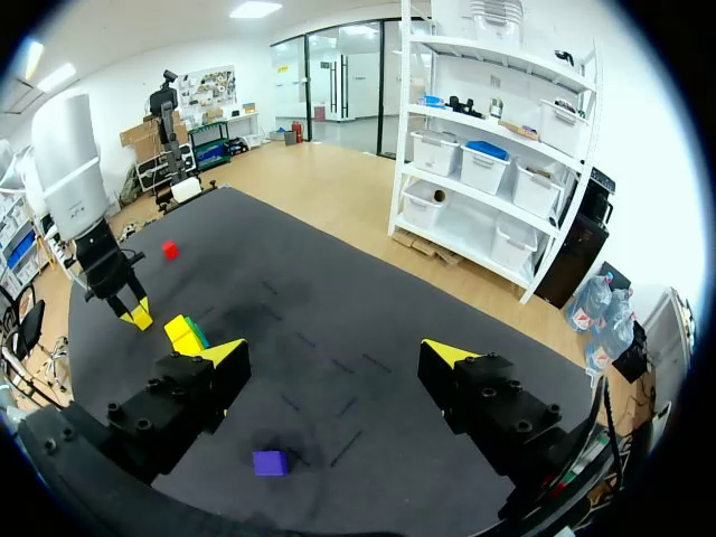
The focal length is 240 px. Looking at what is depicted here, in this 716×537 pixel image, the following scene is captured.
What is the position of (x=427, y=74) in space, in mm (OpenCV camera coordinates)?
(609, -1345, 1228)

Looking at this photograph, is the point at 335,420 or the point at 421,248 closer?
the point at 335,420

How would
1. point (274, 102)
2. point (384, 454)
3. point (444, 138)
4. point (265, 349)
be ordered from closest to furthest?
point (384, 454), point (265, 349), point (444, 138), point (274, 102)

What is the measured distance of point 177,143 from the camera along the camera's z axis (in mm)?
1624

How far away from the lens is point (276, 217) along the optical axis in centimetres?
57.3

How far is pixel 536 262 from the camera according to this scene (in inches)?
49.50

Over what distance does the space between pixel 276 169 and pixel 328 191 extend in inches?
39.23

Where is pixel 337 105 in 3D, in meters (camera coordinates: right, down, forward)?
(-0.095, -2.462, 3.172)

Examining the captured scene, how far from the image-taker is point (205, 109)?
2775 mm

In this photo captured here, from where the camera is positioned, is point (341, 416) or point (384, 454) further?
point (341, 416)

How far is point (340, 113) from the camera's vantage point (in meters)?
3.235

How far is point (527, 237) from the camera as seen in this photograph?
44.48 inches

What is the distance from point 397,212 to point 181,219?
4.461 feet

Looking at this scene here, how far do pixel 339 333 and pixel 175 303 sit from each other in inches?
12.36

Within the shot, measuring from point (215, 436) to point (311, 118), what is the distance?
4302 millimetres

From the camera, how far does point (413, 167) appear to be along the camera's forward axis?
1.331 meters

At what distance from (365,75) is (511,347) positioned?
3.619 m

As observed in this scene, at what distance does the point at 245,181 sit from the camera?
8.342 feet

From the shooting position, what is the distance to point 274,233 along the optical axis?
52.2 cm

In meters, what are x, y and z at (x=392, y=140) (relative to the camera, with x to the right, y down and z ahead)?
(0.690, -1.707, 2.996)

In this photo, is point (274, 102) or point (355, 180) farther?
point (274, 102)

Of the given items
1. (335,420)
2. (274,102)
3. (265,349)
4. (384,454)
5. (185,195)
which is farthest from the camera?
(274,102)

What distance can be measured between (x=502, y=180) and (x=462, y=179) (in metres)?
0.369
